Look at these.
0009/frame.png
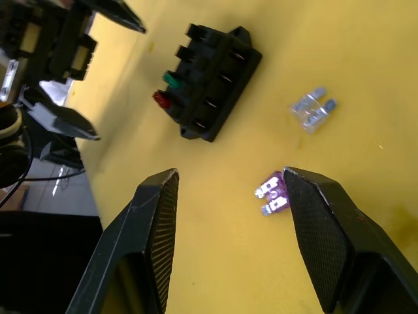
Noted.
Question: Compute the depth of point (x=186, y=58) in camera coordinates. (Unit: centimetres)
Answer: 17 centimetres

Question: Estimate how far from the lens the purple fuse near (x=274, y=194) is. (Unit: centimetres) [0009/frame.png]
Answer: 13 centimetres

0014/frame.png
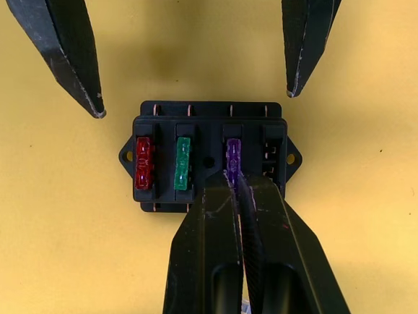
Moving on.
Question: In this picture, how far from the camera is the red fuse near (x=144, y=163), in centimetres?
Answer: 12 centimetres

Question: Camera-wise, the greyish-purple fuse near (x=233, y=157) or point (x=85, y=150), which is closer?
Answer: the greyish-purple fuse near (x=233, y=157)

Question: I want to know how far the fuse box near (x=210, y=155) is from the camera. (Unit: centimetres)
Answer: 12 centimetres

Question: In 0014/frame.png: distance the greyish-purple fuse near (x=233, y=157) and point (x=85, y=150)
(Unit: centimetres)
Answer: 8 centimetres

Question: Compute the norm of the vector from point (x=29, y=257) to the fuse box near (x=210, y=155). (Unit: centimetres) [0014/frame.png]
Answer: 11 centimetres

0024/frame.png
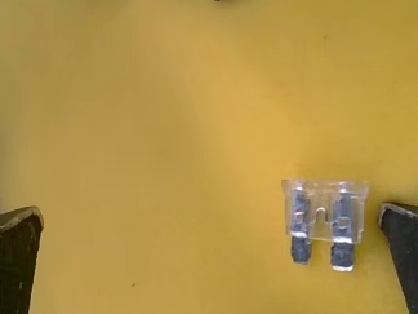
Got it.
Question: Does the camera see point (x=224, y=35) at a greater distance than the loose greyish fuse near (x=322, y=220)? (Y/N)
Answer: Y

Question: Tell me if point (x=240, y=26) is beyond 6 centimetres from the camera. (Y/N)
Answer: Y

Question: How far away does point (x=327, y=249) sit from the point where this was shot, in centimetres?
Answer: 11 centimetres

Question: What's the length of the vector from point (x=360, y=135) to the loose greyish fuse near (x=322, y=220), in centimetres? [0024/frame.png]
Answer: 2 centimetres

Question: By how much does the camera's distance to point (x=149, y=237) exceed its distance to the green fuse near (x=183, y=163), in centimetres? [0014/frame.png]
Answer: 2 centimetres

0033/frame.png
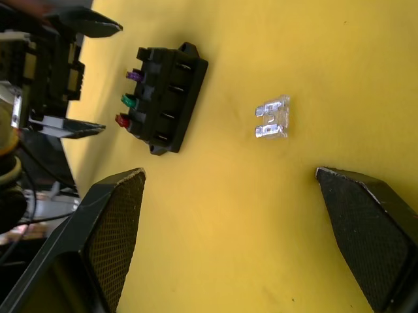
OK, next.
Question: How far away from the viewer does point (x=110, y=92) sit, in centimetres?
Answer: 30 centimetres

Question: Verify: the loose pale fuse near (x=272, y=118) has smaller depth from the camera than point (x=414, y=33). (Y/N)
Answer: N

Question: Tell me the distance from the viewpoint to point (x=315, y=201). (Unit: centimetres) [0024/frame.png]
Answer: 11 centimetres

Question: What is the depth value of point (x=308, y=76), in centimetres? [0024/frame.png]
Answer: 12 centimetres

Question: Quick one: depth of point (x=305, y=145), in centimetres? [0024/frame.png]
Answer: 12 centimetres

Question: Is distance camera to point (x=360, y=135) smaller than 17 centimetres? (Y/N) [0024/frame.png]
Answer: Y

